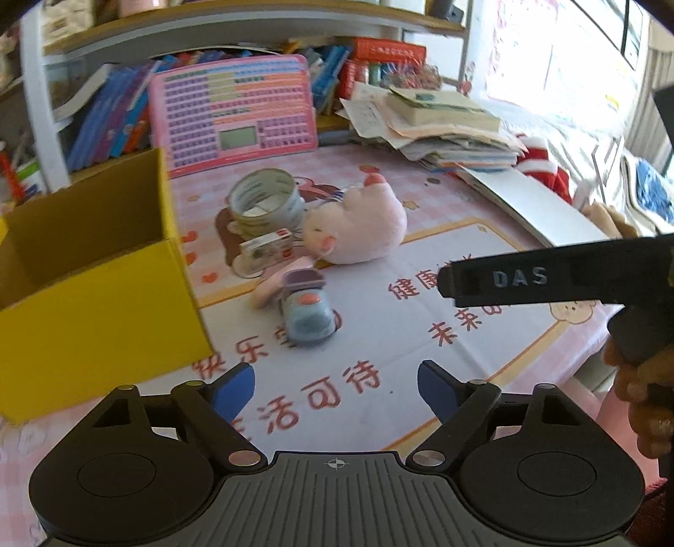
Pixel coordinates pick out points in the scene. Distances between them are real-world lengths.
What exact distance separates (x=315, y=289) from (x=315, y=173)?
12.93 inches

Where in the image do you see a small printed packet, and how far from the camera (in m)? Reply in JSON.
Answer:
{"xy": [266, 248], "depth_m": 0.317}

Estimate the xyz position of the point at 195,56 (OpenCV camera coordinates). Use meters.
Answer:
(-0.282, -0.467, 0.446)

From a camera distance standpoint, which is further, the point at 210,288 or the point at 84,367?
the point at 210,288

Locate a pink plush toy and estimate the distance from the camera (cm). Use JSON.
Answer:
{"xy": [358, 227], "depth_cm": 30.2}

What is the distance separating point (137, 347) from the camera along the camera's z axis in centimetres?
19.6

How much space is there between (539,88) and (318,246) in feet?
5.304

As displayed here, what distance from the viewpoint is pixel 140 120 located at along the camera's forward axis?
0.474 metres

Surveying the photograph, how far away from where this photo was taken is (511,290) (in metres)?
0.098

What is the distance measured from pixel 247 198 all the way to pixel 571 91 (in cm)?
196.6

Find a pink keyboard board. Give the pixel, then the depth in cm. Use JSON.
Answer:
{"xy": [234, 114], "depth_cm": 50.4}

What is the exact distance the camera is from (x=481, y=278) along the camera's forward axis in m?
0.107

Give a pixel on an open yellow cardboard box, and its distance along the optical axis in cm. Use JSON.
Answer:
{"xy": [97, 303], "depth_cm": 15.6}

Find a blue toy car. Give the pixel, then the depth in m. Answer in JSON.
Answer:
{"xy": [308, 312], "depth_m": 0.242}

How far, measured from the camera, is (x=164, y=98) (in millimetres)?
432

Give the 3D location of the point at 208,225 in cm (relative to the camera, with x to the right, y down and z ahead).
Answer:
(-17.1, -8.7, 38.6)

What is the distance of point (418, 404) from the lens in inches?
8.98

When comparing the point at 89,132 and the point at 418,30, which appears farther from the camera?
the point at 418,30

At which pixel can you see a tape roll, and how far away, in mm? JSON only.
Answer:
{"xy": [268, 198], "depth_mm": 387}

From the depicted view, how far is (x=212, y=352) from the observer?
0.244 meters

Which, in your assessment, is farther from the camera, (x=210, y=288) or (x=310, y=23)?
(x=310, y=23)

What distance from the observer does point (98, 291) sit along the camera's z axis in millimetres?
152

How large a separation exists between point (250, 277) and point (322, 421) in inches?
6.74
